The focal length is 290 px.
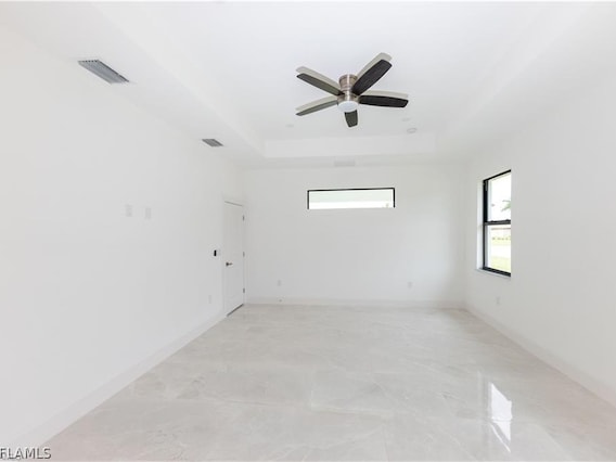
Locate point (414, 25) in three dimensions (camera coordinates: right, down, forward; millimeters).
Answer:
(755, -1446, 1979)

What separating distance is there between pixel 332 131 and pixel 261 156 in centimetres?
119

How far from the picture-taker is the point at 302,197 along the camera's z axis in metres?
5.41

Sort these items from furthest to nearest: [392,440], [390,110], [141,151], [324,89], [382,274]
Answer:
1. [382,274]
2. [390,110]
3. [141,151]
4. [324,89]
5. [392,440]

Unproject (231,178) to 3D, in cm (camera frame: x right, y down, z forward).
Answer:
(-130, -90, 495)

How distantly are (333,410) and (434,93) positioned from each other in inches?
124

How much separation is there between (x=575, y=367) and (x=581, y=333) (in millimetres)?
322

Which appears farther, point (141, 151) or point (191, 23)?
point (141, 151)

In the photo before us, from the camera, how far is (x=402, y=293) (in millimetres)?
5128

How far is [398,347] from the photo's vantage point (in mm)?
3300

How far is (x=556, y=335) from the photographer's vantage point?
2.66 metres

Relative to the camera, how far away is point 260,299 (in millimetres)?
5525

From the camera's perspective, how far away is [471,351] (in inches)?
122

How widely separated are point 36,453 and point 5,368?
0.58 metres

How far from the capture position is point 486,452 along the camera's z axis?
1.69m

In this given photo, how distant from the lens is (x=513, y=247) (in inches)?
135

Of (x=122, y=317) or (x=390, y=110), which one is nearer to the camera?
(x=122, y=317)

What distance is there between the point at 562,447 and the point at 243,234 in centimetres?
485

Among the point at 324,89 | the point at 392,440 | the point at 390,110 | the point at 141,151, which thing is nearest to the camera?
the point at 392,440

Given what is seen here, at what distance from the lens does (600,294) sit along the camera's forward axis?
7.17 ft

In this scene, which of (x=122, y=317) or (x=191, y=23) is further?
(x=122, y=317)

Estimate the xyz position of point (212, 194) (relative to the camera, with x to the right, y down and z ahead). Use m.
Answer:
(-1.40, -0.53, 4.26)

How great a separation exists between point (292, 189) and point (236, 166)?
3.51 feet
